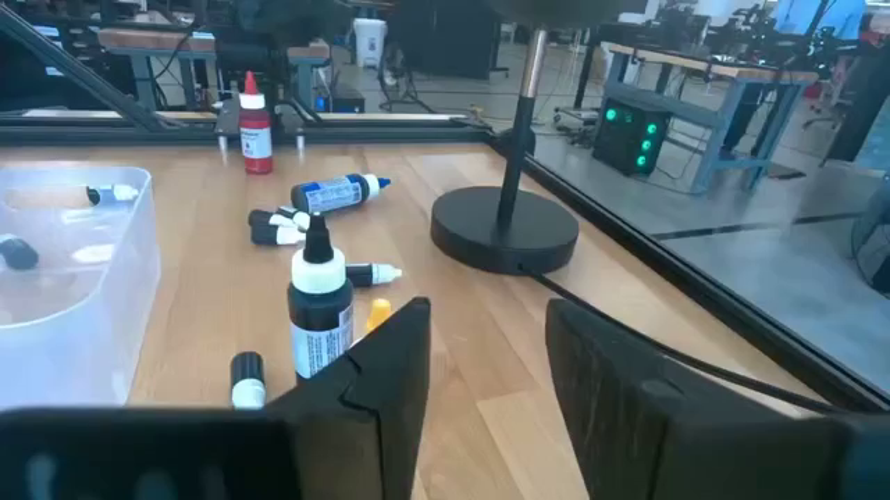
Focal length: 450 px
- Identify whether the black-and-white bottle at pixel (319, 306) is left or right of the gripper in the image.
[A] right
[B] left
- [B] left
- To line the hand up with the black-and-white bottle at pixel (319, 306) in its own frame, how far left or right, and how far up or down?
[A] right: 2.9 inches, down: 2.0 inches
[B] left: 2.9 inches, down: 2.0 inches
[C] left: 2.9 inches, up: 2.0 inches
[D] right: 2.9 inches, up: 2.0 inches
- [B] left: 2.9 inches, down: 2.0 inches
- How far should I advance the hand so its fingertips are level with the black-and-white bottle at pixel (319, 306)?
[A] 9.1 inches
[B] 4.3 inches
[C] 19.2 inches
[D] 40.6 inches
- [B] 4.3 inches
